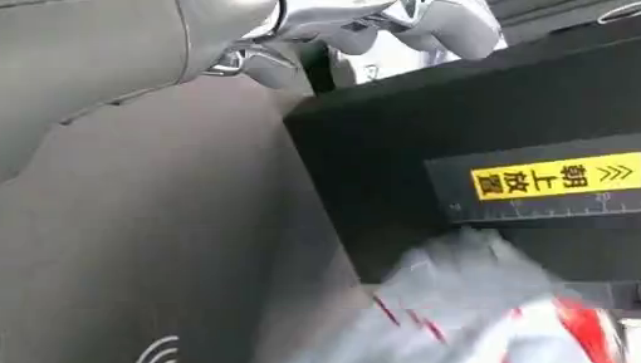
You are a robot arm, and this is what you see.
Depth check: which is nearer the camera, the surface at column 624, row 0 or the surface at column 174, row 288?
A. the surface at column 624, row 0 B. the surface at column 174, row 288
B
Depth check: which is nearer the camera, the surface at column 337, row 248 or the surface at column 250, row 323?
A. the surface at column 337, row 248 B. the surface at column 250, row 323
B
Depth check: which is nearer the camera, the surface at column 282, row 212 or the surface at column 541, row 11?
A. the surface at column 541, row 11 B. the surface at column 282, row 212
B
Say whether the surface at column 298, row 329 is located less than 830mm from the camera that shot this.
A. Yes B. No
A
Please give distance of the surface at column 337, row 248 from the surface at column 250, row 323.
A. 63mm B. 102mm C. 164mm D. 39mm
B
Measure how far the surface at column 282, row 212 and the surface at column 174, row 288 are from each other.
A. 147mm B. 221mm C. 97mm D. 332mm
C
